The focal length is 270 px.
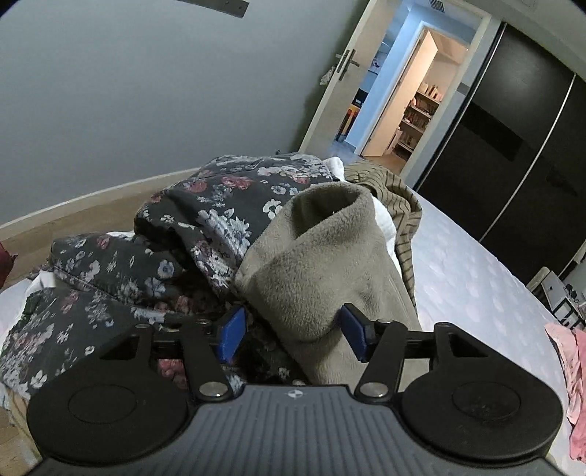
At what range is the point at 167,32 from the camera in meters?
0.730

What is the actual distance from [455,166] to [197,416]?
8.013 ft

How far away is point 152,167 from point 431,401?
4.527 ft

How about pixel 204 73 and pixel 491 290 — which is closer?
pixel 491 290

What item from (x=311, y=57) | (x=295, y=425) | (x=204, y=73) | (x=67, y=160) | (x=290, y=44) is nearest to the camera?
(x=295, y=425)

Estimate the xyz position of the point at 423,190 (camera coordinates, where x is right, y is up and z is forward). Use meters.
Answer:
(1.128, 0.483, 2.175)

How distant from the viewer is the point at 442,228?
1.136m

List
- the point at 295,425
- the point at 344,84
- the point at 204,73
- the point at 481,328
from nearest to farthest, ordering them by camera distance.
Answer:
the point at 295,425
the point at 481,328
the point at 204,73
the point at 344,84

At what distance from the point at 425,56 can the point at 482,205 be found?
2.332 m

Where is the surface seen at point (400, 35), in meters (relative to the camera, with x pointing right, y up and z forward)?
(1.298, 2.569, 2.414)

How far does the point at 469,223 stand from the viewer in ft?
6.589

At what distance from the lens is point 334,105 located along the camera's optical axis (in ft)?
5.918

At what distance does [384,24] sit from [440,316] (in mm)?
2048

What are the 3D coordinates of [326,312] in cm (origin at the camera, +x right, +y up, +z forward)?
(1.6, -3.4, 13.4)

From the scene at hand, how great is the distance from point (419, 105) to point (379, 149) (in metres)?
1.173

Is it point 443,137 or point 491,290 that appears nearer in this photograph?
point 491,290

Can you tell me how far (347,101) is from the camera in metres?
2.010

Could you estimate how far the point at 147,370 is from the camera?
0.203ft

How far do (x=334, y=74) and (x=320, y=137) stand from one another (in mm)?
544

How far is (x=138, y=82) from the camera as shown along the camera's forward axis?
80.7 centimetres

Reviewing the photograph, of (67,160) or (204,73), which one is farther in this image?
(204,73)

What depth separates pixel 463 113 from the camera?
1.742 m

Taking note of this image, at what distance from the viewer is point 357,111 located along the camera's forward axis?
3222mm
